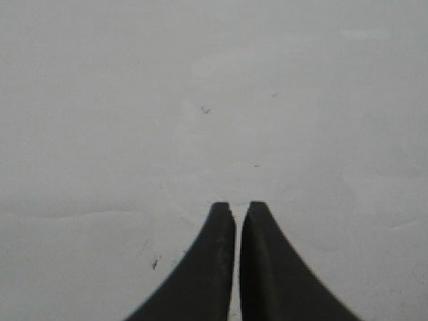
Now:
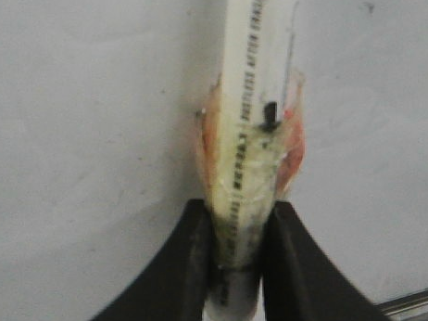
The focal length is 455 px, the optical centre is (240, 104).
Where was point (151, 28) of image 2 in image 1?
[412, 220]
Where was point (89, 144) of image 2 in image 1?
[379, 271]
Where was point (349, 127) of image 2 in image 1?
out of view
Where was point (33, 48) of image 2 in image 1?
[367, 233]
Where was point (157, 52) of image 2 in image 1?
[412, 230]
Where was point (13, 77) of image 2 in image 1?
[357, 245]
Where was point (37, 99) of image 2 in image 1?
[364, 253]
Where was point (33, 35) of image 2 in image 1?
[368, 228]
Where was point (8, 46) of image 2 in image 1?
[358, 233]
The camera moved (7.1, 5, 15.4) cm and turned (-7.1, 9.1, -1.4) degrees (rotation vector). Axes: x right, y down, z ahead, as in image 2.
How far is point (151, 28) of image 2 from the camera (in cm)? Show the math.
Match in image 1: (412, 220)
Lens distortion: small
Without the rotation = (412, 220) rotated by (7.1, -9.1, 1.4) degrees = (328, 161)
Shift in x = 328 - 151 = 177 px
Pixels from centre = 328 - 240 = 88 px
Depth = (focal length · move right - pixels from centre · move ahead) / shift = (455 · 7.1 - 88 · 15.4) / 177 = (3230.5 - 1355.2) / 177 = 1875.3 / 177 = 10.6 cm
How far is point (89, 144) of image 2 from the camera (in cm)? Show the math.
Match in image 1: (379, 271)
Lens distortion: small
Without the rotation = (379, 271) rotated by (7.1, -9.1, 1.4) degrees = (296, 207)
Shift in x = 296 - 89 = 207 px
Pixels from centre = 296 - 240 = 56 px
Depth = (focal length · move right - pixels from centre · move ahead) / shift = (455 · 7.1 - 56 · 15.4) / 207 = (3230.5 - 862.4) / 207 = 2368.1 / 207 = 11.4 cm
